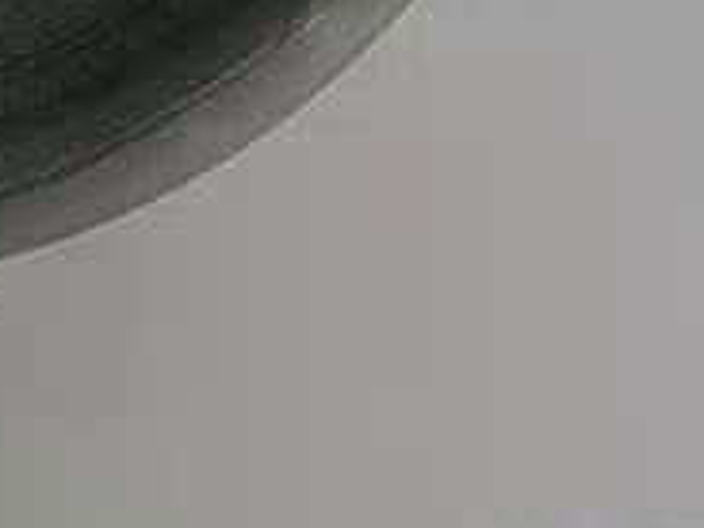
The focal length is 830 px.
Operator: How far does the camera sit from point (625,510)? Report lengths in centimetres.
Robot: 37.6 cm.
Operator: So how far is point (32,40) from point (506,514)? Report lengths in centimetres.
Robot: 30.2 cm or so.
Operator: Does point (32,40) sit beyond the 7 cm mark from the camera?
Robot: Yes.
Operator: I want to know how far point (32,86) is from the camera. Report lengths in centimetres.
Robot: The depth is 13.0 cm.
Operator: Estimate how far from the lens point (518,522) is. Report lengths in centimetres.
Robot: Close to 37.0 cm.
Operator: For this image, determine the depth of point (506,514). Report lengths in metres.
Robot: Its depth is about 0.369 m.
